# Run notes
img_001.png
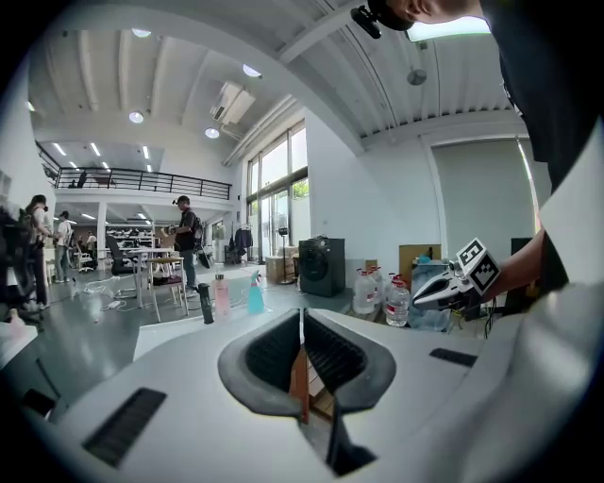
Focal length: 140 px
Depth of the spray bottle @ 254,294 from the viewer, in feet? 2.3ft
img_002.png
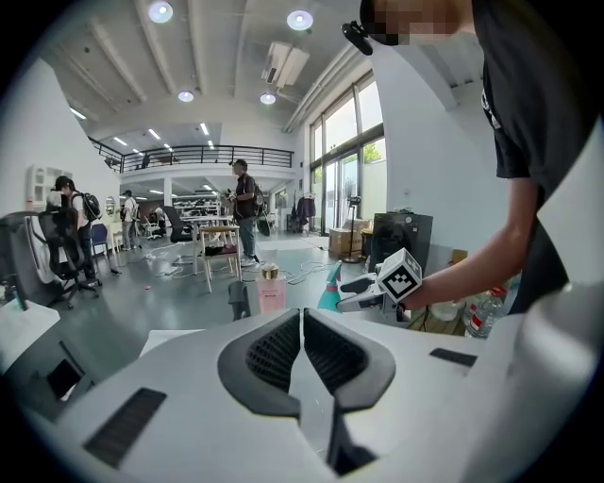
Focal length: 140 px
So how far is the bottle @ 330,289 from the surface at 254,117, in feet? 25.5ft
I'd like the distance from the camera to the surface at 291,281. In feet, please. 5.9ft
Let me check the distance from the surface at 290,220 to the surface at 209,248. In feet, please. 16.9ft
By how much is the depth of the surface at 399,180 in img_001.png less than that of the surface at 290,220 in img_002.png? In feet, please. 14.4ft
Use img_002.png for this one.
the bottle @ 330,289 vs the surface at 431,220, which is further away The surface at 431,220
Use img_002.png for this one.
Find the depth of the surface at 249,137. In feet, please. 17.8ft
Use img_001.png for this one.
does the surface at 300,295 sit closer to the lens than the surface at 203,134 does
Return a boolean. True
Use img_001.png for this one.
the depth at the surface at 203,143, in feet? 17.5ft
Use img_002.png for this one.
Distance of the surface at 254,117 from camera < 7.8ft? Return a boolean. False
